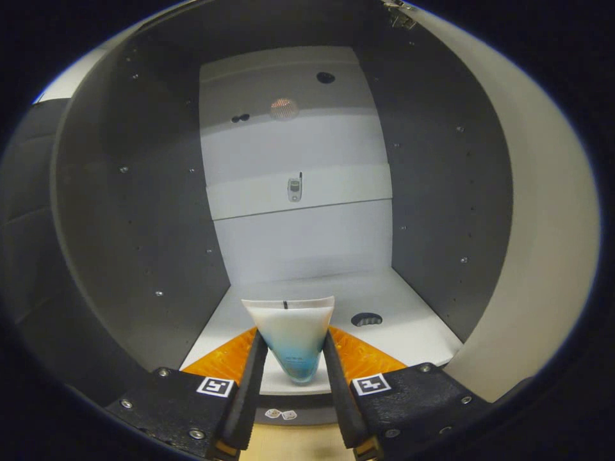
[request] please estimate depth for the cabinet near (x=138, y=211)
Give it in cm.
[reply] Approximately 16.9 centimetres.
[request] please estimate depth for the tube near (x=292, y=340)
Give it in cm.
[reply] Approximately 10.4 centimetres.
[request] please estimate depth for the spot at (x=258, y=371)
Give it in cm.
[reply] Approximately 8.3 centimetres.
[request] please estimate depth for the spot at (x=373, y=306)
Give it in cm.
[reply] Approximately 28.5 centimetres.
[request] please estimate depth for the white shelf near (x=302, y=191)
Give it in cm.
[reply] Approximately 35.4 centimetres.
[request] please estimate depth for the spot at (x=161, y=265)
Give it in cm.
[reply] Approximately 19.8 centimetres.
